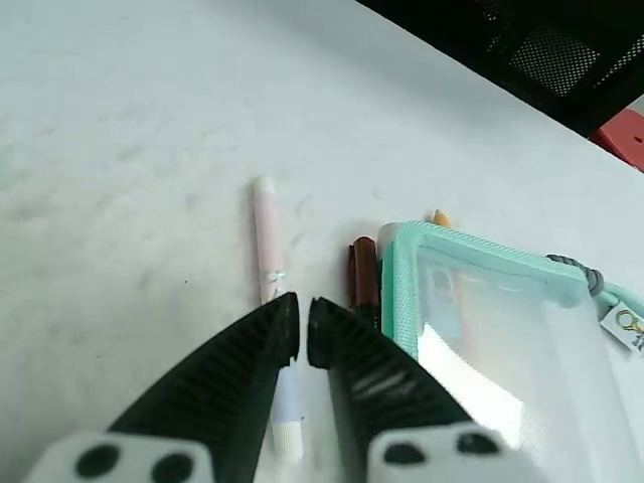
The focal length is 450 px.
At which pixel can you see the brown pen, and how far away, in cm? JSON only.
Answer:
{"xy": [362, 275], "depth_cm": 22.6}

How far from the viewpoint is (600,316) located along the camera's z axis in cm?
28.4

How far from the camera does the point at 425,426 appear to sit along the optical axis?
82 millimetres

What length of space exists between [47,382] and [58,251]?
57mm

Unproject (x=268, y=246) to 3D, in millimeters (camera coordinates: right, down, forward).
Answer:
(-31, 2, 225)

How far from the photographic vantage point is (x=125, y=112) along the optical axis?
249 mm

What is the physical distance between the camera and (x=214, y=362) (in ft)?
0.337

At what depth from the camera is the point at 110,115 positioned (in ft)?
0.803

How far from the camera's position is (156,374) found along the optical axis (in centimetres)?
18.2

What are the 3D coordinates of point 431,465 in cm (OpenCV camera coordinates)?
(1.6, 3.5, 7.2)

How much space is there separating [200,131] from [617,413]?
281mm

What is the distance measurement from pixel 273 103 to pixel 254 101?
12 millimetres

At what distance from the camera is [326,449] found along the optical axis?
193 mm

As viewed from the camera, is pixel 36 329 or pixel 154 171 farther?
pixel 154 171

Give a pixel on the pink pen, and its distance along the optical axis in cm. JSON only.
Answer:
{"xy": [267, 236], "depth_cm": 22.9}

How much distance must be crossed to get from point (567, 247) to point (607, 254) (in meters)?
0.036

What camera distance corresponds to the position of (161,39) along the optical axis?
291mm

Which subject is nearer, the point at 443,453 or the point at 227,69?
the point at 443,453

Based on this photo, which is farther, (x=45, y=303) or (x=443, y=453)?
(x=45, y=303)
